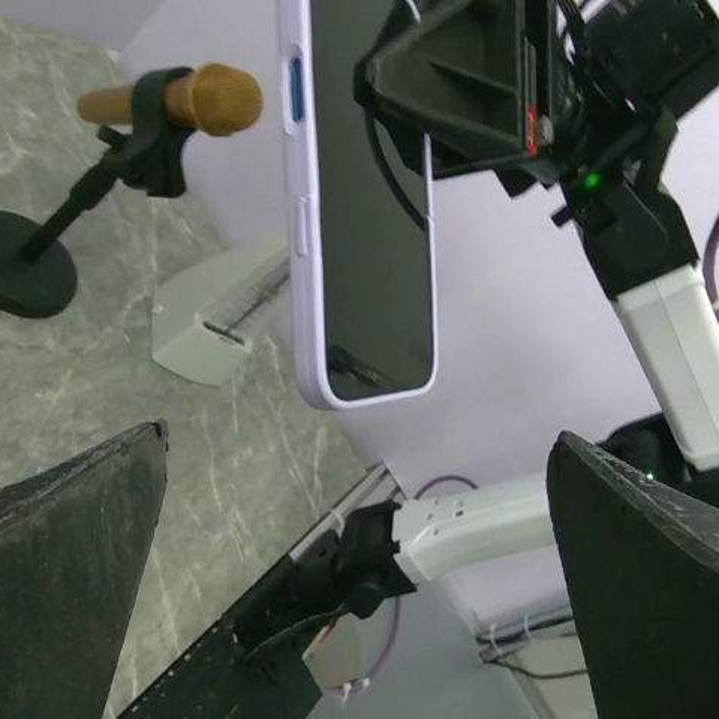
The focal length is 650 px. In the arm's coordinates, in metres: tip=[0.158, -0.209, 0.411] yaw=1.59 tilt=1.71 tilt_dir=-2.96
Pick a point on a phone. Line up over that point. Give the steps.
Phone: at (364, 225)
Where the gripper would land: left of the image
Offset right in the image ~ -0.007 m, after correcting for the viewing angle (in raw pixels, the point is right of the landing spot)
Offset up in the image ~ 0.090 m
Image right, in the arm's axes = (cos(yaw), sin(yaw)) = (cos(1.59), sin(1.59)) = (-0.019, 1.000)
Image up, in the arm's axes = (-sin(yaw), cos(yaw)) = (-1.000, -0.019)
Move = offset right * image right + offset up * image up = -0.007 * (-0.019, 1.000) + 0.090 * (-1.000, -0.019) = (-0.090, -0.009) m
New position = tip + move = (0.158, -0.209) + (-0.090, -0.009) = (0.068, -0.218) m
Distance to move = sqrt((-0.090)**2 + (-0.009)**2) = 0.090 m
Lined up before moving (within 0.02 m)? 0.090 >= 0.02, so no
